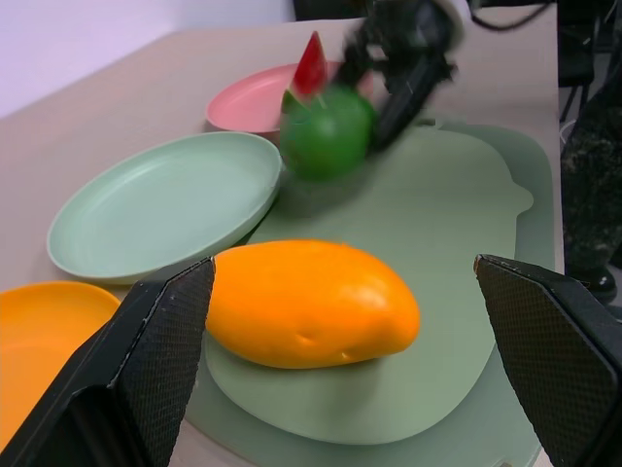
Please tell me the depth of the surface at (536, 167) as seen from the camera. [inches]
Roughly 11.1 inches from the viewpoint.

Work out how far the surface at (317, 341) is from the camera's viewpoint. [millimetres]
About 162 millimetres from the camera.

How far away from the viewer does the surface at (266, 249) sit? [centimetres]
Roughly 19.5 centimetres.

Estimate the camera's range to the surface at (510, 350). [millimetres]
Maybe 87 millimetres.

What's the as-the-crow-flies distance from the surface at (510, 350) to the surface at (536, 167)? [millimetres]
About 243 millimetres apart.

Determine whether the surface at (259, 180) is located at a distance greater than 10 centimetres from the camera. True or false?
true

